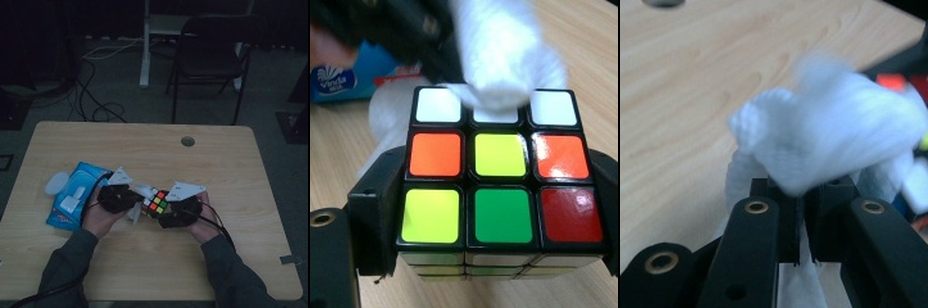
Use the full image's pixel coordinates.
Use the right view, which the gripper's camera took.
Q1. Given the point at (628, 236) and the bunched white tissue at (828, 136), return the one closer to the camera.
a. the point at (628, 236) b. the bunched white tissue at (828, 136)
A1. b.

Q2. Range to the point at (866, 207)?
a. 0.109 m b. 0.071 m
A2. b.

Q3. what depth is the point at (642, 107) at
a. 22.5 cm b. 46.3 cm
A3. a.

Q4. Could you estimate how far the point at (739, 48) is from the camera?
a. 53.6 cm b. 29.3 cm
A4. b.

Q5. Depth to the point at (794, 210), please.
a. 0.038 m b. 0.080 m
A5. b.

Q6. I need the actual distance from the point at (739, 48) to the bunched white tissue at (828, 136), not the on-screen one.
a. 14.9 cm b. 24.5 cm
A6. b.

